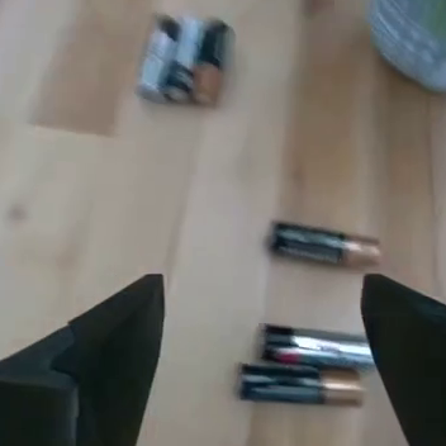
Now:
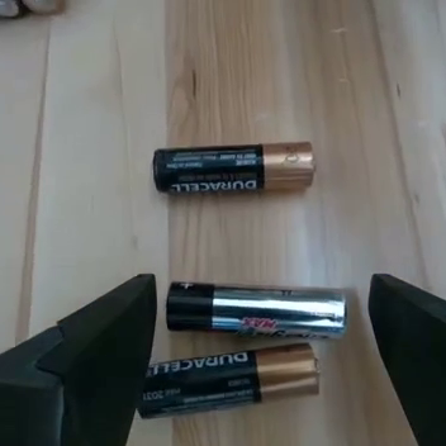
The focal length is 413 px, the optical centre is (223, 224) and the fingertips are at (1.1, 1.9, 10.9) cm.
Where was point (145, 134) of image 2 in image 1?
[260, 207]
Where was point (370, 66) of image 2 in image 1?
[424, 191]
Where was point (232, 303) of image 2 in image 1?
[306, 339]
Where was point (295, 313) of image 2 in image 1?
[346, 351]
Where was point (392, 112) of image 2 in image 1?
[433, 230]
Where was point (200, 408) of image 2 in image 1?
[278, 400]
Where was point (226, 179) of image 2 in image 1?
[317, 251]
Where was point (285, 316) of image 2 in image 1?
[339, 351]
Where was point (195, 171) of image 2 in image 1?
[297, 241]
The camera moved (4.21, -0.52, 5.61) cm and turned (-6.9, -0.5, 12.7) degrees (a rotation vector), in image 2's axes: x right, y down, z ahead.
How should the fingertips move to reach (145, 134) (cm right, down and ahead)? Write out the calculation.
Same point in image 1: (260, 207)
Lens distortion: small
Corrected for the turn = (260, 207) rotated by (6.9, 0.5, -12.7) degrees = (254, 149)
Parallax in x = 254 − 145 = 109 px
Pixels from centre = 254 − 223 = 31 px
Depth = (focal length × move right − pixels from centre × move ahead) / parallax = (413 × 4.21 − 31 × 5.61) / 109 = (1738.73 − 173.91) / 109 = 1564.82 / 109 = 14.4 cm
Right of the camera = (x − centre x) × depth / focal length = (145 − 223) × 14.4 / 413 = -2.7 cm
Down from the camera = (y − centre y) × depth / focal length = (134 − 224) × 14.4 / 413 = -3.1 cm
From the fingertips = (right, down, depth) − fingertips = (-2.7, -3.1, 14.4) − (1.1, 1.9, 10.9) = (-3.8, -5.0, 3.5) cm
If I closed now, would that point be between the fingertips? no
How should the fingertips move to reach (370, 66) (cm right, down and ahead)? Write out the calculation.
Same point in image 1: (424, 191)
Lens distortion: small
Corrected for the turn = (424, 191) rotated by (6.9, 0.5, -12.7) degrees = (415, 95)
Parallax in x = 415 − 370 = 45 px
Pixels from centre = 415 − 223 = 192 px
Depth = (focal length × move right − pixels from centre × move ahead) / parallax = (413 × 4.21 − 192 × 5.61) / 45 = (1738.73 − 1077.12) / 45 = 661.61 / 45 = 14.7 cm
Right of the camera = (x − centre x) × depth / focal length = (370 − 223) × 14.7 / 413 = 5.2 cm
Down from the camera = (y − centre y) × depth / focal length = (66 − 224) × 14.7 / 413 = -5.6 cm
From the fingertips = (right, down, depth) − fingertips = (5.2, -5.6, 14.7) − (1.1, 1.9, 10.9) = (4.1, -7.5, 3.8) cm
If I closed now, would that point be between the fingertips? no
